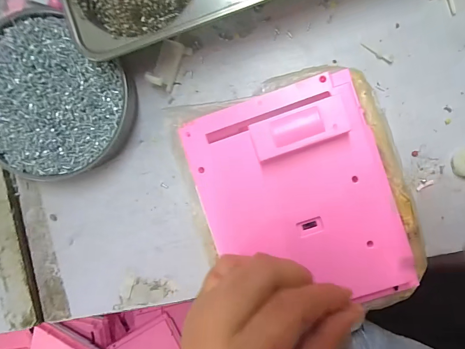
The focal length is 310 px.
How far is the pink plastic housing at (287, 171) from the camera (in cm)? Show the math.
Edges: (314, 74), (393, 303)
Physical size ≈ 16.0 cm
Size in the image = √((393 − 314)² + (303 − 74)²) = 242 px
Distance = focal length × physical size ÷ size in the image = 310 × 16.0 ÷ 242 = 20.5 cm
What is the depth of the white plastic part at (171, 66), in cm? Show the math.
Edges: (180, 42), (155, 86)
Physical size ≈ 4.2 cm
Size in the image = √((180 − 155)² + (86 − 42)²) = 51 px
Distance = focal length × physical size ÷ size in the image = 310 × 4.2 ÷ 51 = 25.5 cm
